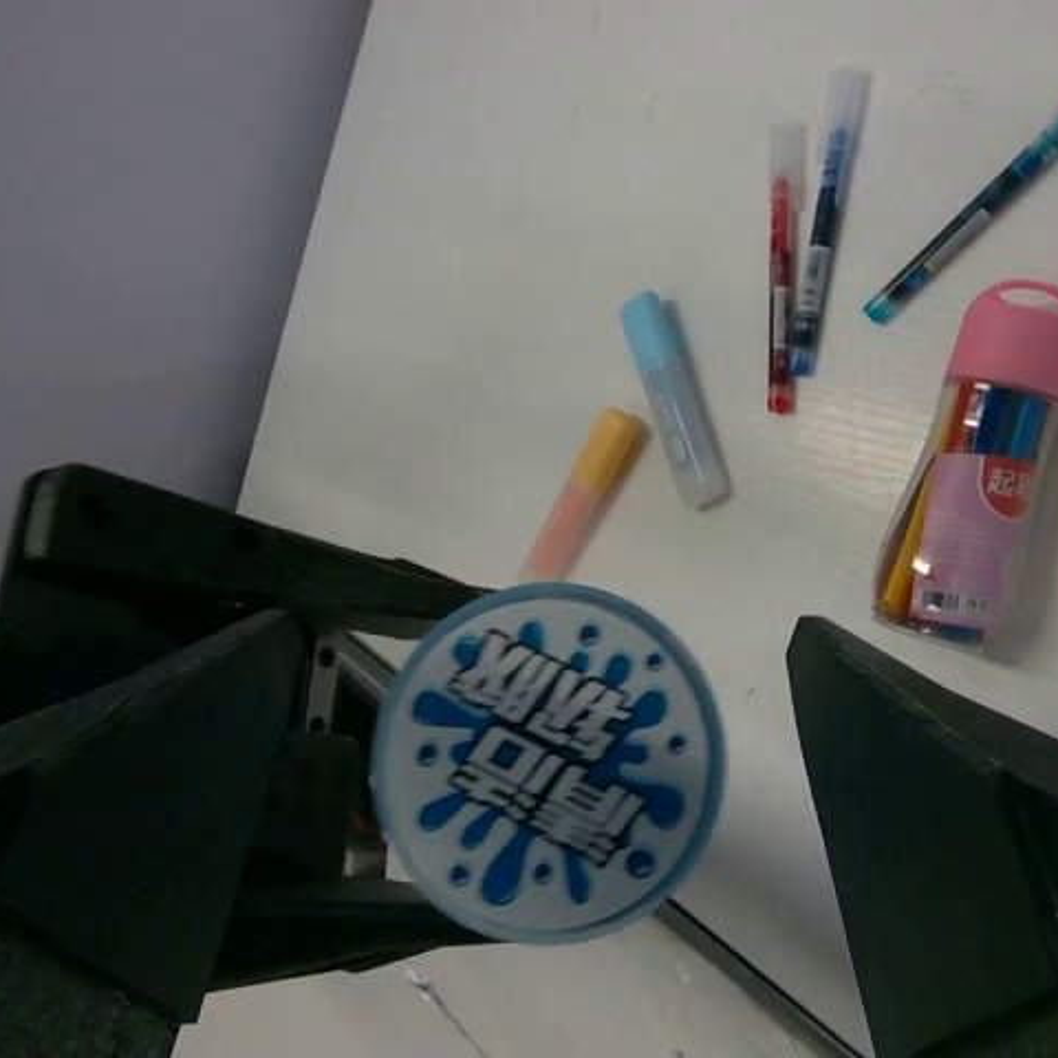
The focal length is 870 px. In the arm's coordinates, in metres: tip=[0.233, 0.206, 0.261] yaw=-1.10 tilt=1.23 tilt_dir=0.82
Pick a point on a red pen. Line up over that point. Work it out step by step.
Red pen: pixel (785, 137)
Going straight down, the gripper lands at: (546, 634)
Offset right in the image ~ -0.078 m, after correcting for the viewing angle (in raw pixels, the point is right of the landing spot)
Offset up in the image ~ 0.259 m
Image right, in the arm's axes = (cos(yaw), sin(yaw)) = (cos(-1.10), sin(-1.10)) = (0.454, -0.891)
Image up, in the arm's axes = (-sin(yaw), cos(yaw)) = (0.891, 0.454)
Move = offset right * image right + offset up * image up = -0.078 * (0.454, -0.891) + 0.259 * (0.891, 0.454) = (0.195, 0.187) m
New position = tip + move = (0.233, 0.206) + (0.195, 0.187) = (0.428, 0.393) m
Length of the move = sqrt(0.195**2 + 0.187**2) = 0.270 m
Already lined up (within 0.02 m)? 0.270 >= 0.02, so no
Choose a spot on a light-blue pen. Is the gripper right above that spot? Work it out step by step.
Light-blue pen: pixel (677, 413)
Going straight down, the gripper lands at: (546, 634)
Offset right in the image ~ -0.142 m, after correcting for the viewing angle (in raw pixels, the point is right of the landing spot)
Offset up in the image ~ 0.132 m
Image right, in the arm's axes = (cos(yaw), sin(yaw)) = (cos(-1.10), sin(-1.10)) = (0.454, -0.891)
Image up, in the arm's axes = (-sin(yaw), cos(yaw)) = (0.891, 0.454)
Move = offset right * image right + offset up * image up = -0.142 * (0.454, -0.891) + 0.132 * (0.891, 0.454) = (0.053, 0.186) m
New position = tip + move = (0.233, 0.206) + (0.053, 0.186) = (0.286, 0.392) m
Length of the move = sqrt(0.053**2 + 0.186**2) = 0.193 m
Lined up (within 0.02 m)? 0.193 >= 0.02, so no
